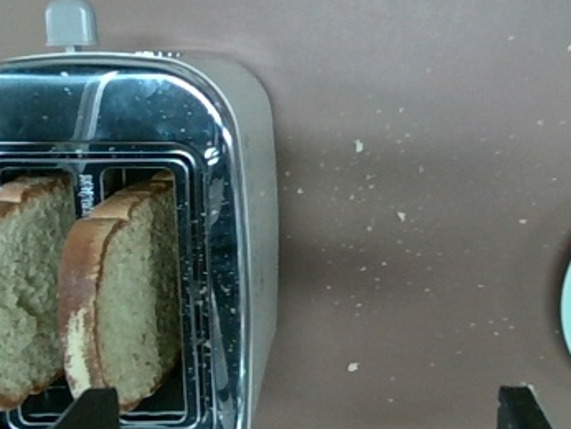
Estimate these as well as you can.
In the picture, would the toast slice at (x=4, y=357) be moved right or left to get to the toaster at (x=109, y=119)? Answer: right
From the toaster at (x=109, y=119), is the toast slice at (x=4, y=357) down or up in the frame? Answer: down
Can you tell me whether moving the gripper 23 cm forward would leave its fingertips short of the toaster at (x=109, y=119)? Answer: No.
